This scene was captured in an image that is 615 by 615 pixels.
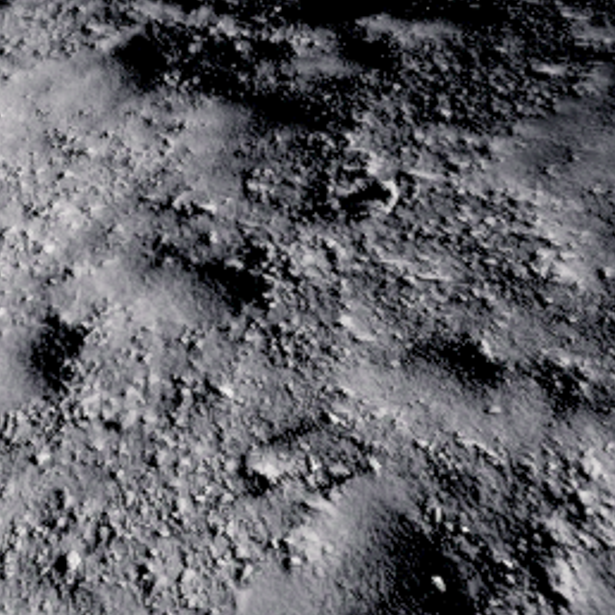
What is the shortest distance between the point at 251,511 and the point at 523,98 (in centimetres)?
388

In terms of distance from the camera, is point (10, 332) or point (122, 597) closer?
point (122, 597)

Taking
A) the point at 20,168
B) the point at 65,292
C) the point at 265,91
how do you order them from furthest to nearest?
1. the point at 265,91
2. the point at 20,168
3. the point at 65,292

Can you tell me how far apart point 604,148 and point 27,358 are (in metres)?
3.56

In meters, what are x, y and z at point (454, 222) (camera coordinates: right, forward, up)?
(0.76, 4.53, 0.43)

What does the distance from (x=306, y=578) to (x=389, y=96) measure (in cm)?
421

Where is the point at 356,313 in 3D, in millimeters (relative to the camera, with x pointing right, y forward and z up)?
(211, 3926, -53)

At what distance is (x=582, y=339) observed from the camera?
365 cm

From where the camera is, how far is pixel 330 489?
2.99m

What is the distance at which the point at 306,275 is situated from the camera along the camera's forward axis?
13.9 ft

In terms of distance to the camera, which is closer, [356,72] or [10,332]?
[10,332]

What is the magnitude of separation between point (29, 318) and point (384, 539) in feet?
7.90

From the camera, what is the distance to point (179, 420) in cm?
336

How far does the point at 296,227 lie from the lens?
15.2 ft

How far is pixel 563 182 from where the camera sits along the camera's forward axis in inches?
188

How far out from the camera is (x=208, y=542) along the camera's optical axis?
2.79 meters

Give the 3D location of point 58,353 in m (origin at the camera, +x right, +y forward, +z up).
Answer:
(-1.31, 3.83, -0.25)

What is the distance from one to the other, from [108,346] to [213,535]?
4.61ft

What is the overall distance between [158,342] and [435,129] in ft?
8.62

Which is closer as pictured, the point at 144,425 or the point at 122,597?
the point at 122,597

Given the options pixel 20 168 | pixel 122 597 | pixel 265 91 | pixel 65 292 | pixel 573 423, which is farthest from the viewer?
pixel 265 91

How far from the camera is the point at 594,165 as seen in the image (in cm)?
487

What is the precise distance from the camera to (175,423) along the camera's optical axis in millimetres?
3349
